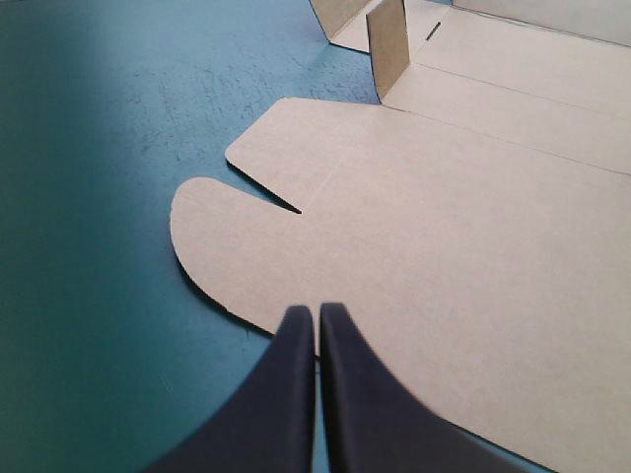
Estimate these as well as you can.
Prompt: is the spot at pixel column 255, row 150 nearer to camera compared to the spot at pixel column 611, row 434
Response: nope

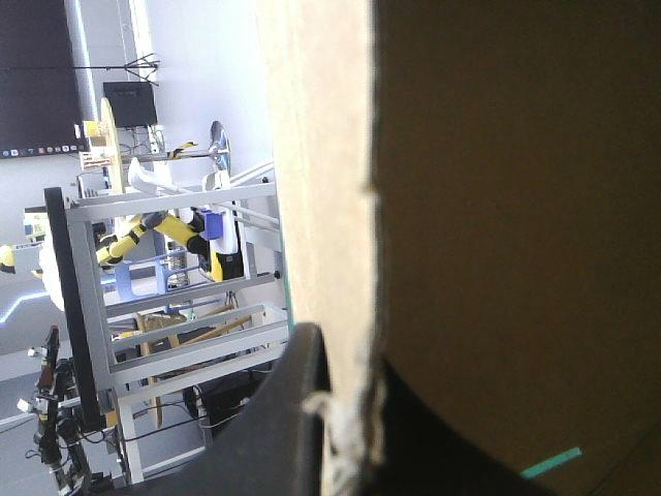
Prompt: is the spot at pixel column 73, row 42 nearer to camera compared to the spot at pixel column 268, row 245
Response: nope

